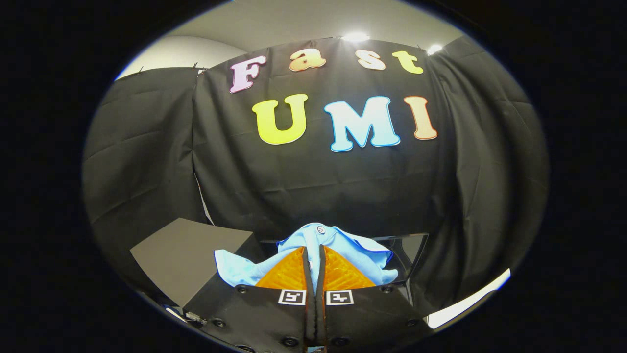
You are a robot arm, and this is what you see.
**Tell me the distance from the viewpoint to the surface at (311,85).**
29.7 inches

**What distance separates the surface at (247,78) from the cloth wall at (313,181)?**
35.4 inches

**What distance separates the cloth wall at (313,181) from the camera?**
33.4 inches

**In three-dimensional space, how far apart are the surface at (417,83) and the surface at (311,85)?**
26.3 inches

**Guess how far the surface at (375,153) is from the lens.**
30.1 inches

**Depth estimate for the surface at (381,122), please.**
28.4 inches

